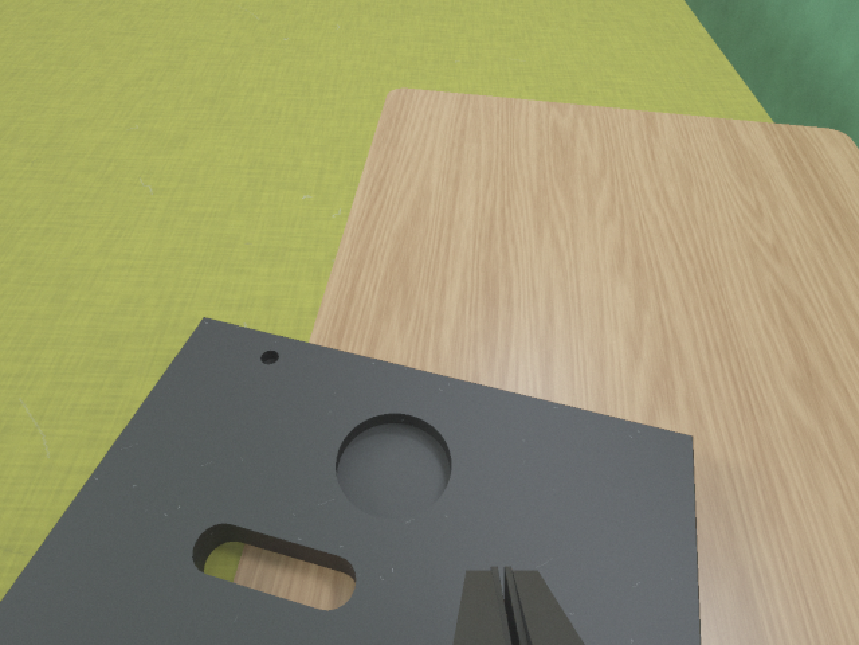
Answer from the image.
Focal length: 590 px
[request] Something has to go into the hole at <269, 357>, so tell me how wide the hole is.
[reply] about 6 millimeters
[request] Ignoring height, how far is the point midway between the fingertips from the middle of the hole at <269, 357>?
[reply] about 107 millimeters
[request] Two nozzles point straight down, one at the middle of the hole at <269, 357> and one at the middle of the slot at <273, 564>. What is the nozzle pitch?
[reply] about 67 millimeters
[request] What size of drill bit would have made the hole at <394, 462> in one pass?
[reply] about 33 millimeters
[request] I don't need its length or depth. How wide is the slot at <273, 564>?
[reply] about 13 millimeters
